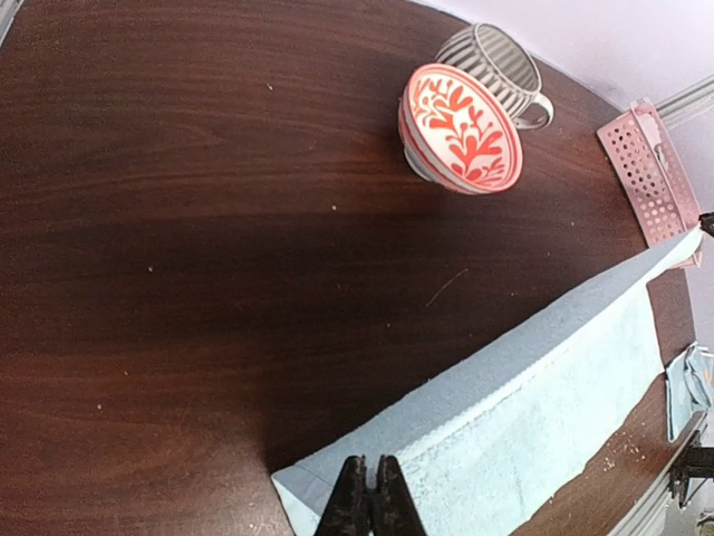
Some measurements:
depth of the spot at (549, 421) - 12.4 in
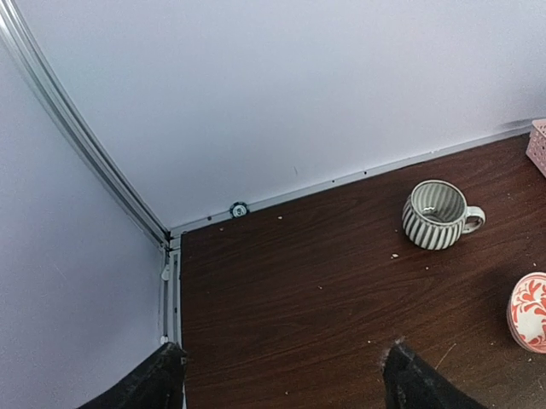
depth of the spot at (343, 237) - 18.4 in
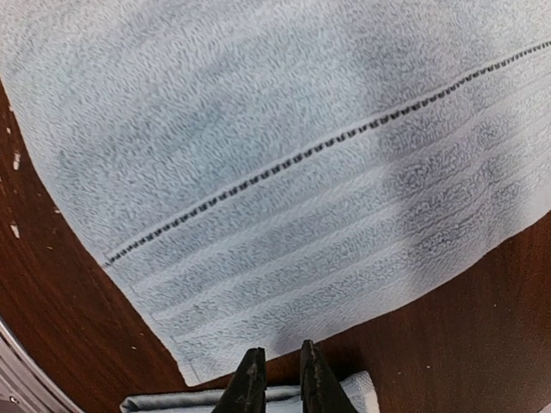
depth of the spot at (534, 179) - 3.8 in
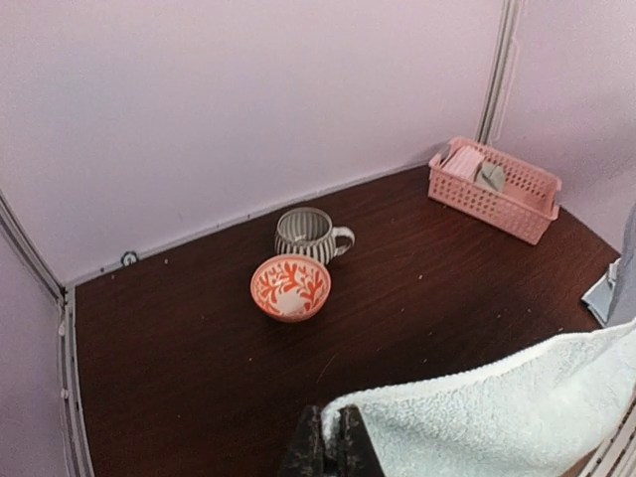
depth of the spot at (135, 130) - 18.5 in
